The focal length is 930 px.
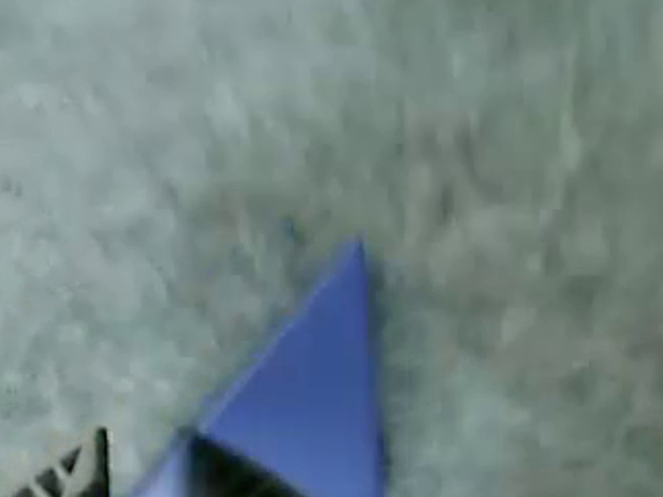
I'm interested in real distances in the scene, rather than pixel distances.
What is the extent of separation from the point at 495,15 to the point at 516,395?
61mm

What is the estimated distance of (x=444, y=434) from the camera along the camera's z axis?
157 millimetres

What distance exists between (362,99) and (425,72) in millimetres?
11

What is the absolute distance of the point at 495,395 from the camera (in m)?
0.158

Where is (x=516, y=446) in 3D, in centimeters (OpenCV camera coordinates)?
(3.0, 3.3, 15.9)

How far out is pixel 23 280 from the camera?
148mm

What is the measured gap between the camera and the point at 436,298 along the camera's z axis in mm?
156

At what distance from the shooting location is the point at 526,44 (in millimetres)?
158

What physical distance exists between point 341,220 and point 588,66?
0.045 metres

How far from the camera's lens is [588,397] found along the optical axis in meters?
0.160

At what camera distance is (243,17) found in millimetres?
153

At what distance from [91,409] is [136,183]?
38mm

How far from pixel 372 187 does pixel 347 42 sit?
0.077 ft

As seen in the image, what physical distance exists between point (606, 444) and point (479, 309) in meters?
0.031

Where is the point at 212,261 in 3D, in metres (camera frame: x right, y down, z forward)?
(-0.019, 0.002, 0.152)

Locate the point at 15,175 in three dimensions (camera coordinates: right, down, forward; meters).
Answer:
(-0.051, -0.012, 0.149)

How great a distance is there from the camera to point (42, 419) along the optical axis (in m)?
0.148

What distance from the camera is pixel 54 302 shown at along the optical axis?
149 millimetres
